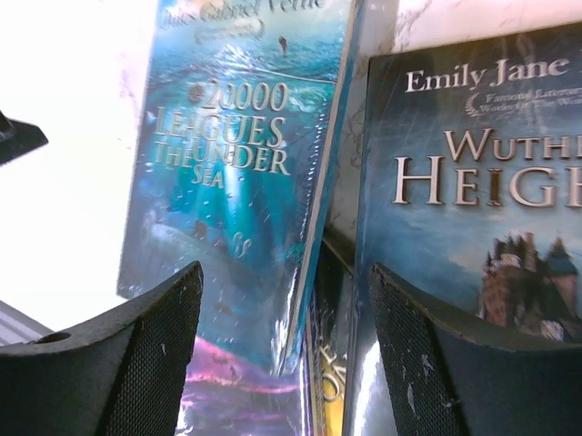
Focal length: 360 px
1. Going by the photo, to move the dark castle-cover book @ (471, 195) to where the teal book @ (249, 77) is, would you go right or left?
Left.
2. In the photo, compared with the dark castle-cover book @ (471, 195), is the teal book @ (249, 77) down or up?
Up.
